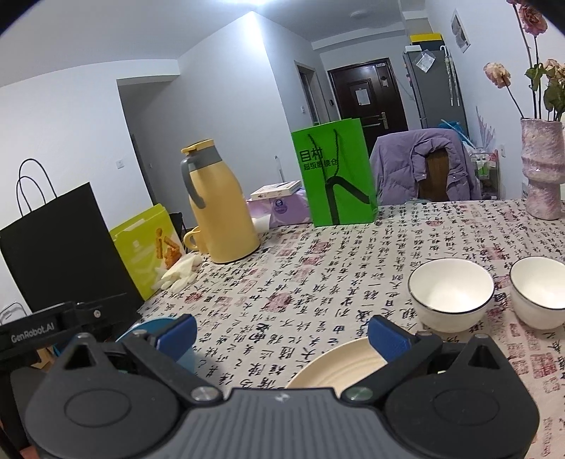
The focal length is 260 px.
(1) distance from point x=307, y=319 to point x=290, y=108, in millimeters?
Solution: 3047 millimeters
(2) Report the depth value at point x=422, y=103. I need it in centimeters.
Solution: 232.7 centimeters
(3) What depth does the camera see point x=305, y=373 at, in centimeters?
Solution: 25.8 centimeters
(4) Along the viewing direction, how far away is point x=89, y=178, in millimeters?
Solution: 2034 millimeters
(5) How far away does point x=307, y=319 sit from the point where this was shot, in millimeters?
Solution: 397 millimeters
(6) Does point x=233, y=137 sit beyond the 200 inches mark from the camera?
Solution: no
